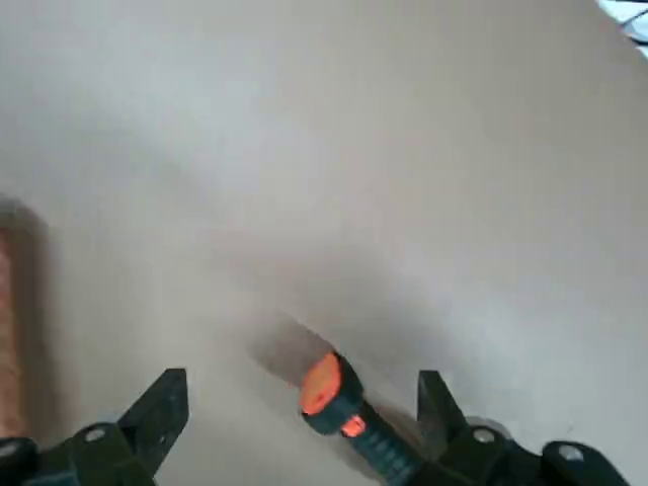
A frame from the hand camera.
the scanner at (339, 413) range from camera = 29 centimeters
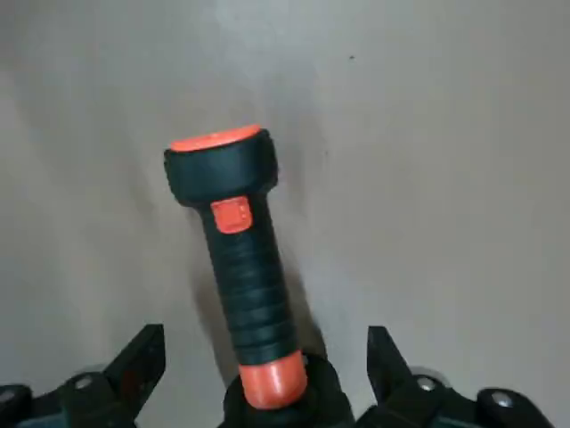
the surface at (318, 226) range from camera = 22 centimeters
